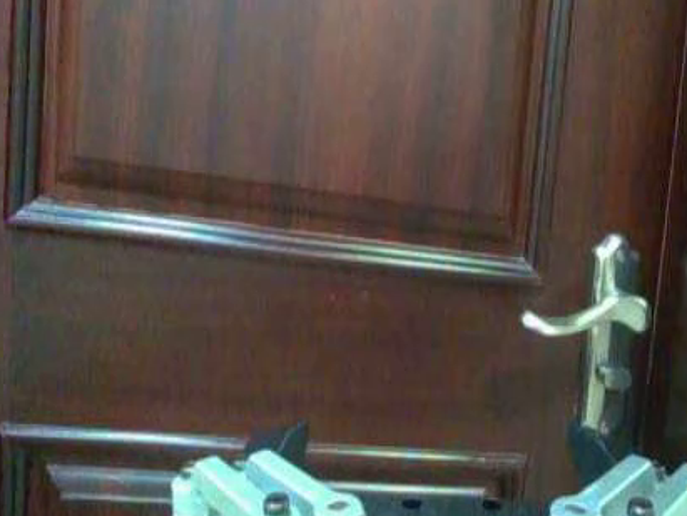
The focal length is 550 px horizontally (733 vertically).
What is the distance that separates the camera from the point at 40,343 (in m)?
0.47

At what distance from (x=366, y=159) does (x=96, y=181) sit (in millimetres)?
219

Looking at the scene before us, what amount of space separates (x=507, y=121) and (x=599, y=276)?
13.8cm

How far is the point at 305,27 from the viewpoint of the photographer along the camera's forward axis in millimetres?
460

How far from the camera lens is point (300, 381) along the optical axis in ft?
1.58

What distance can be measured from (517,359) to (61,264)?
39.2 centimetres

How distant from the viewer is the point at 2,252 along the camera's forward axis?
1.527ft

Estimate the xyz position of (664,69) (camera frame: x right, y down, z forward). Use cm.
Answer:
(29.8, -13.2, 46.8)

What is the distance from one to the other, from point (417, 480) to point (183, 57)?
0.34 meters

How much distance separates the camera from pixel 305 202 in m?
0.47

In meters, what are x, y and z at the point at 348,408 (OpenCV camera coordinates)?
(0.006, 0.100, 0.484)

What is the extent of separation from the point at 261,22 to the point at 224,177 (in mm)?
101

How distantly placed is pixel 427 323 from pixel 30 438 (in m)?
0.34

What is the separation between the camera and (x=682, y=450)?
1.428ft

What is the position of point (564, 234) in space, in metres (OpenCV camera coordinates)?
(0.204, -0.016, 0.479)

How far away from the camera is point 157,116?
463mm

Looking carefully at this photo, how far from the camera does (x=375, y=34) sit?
46.2cm

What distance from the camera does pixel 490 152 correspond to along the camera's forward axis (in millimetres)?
472
